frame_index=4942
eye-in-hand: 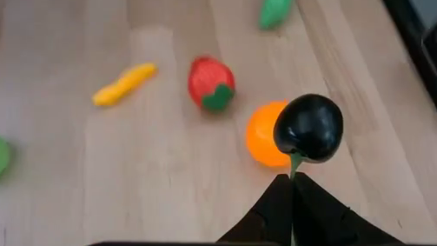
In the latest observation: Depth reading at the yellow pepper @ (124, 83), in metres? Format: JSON {"value_m": 0.269}
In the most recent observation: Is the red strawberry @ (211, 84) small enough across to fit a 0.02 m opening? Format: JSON {"value": false}
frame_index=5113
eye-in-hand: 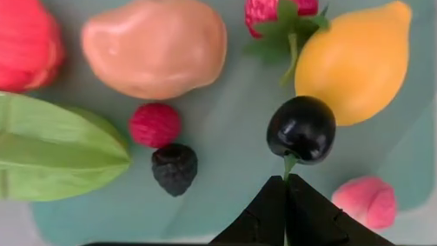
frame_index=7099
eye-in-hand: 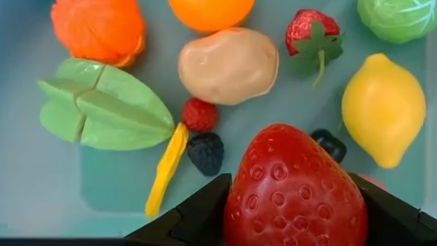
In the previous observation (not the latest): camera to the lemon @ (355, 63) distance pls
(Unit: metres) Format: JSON {"value_m": 0.105}
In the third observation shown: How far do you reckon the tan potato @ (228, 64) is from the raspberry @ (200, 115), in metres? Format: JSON {"value_m": 0.034}
